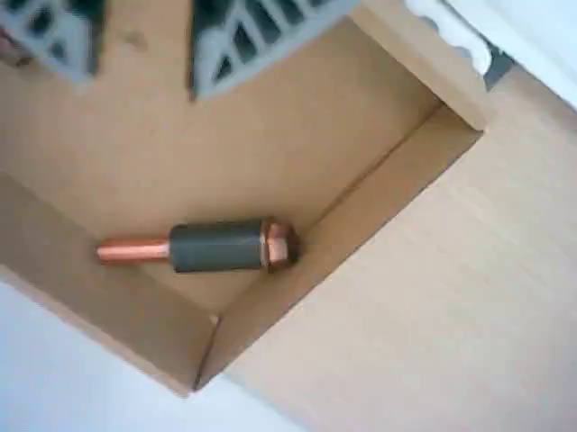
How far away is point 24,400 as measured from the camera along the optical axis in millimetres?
259

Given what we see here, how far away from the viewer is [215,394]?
269 millimetres

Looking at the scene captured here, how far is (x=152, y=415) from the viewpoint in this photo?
10.43 inches

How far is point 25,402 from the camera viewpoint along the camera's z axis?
0.847 feet

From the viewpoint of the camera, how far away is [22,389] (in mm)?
261

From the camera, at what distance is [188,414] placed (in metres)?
0.268

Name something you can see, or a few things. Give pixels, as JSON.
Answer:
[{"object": "cardboard box", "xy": [379, 197]}]

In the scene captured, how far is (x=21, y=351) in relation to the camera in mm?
263

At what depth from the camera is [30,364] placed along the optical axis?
263 millimetres
